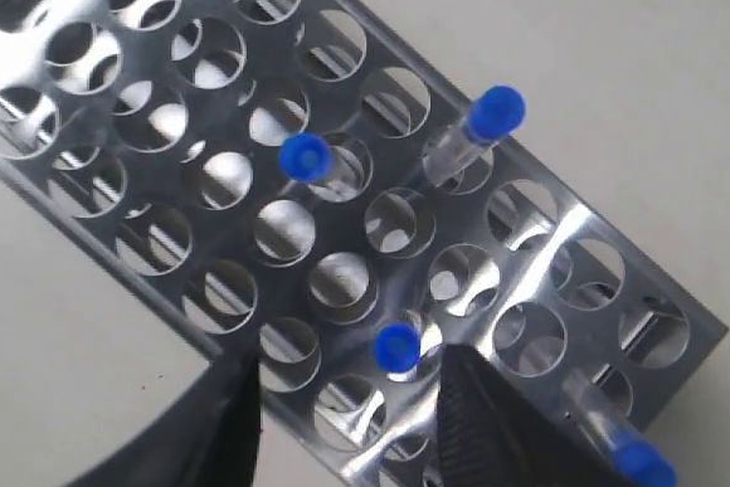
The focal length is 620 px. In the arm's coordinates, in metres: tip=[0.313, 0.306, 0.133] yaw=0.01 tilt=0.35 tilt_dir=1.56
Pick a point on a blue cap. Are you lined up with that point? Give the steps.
Blue cap: pixel (307, 156)
Going straight down, the gripper lands at: (346, 330)
Offset right in the picture ≈ -0.012 m
Offset up in the picture ≈ 0.048 m
Picture right, in the arm's axes = (cos(yaw), sin(yaw)) = (cos(0.01), sin(0.01)) = (1.000, 0.010)
Picture up, in the arm's axes = (-sin(yaw), cos(yaw)) = (-0.010, 1.000)
Move = offset right × picture right + offset up × picture up = -0.012 × (1.000, 0.010) + 0.048 × (-0.010, 1.000) = (-0.012, 0.048) m
New position = tip + move = (0.313, 0.306) + (-0.012, 0.048) = (0.301, 0.354) m
Length of the move = √((-0.012)² + 0.048²) = 0.049 m
Lined up (within 0.02 m)? 0.049 ≥ 0.02, so no
